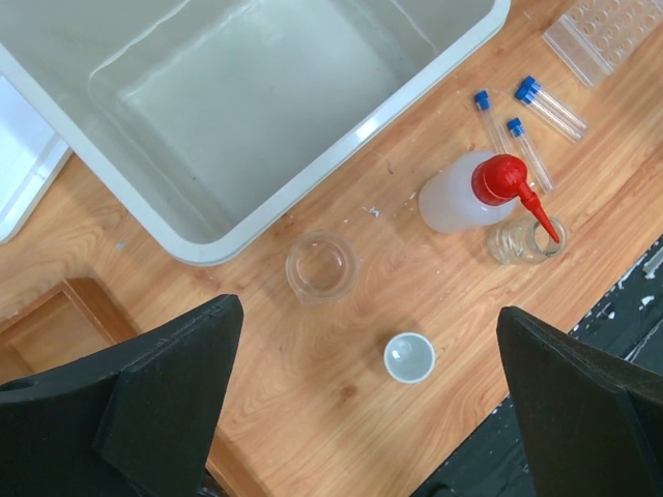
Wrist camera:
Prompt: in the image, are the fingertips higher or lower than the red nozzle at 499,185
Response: lower

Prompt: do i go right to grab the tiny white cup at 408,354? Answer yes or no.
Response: yes

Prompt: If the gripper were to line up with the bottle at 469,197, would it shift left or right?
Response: right

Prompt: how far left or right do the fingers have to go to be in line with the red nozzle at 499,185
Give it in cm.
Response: right 8.5 centimeters

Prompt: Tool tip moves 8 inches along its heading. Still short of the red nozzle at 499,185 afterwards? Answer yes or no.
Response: no

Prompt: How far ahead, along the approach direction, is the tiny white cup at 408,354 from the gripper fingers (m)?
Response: 0.109 meters

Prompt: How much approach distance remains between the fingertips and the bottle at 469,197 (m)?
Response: 0.163 meters

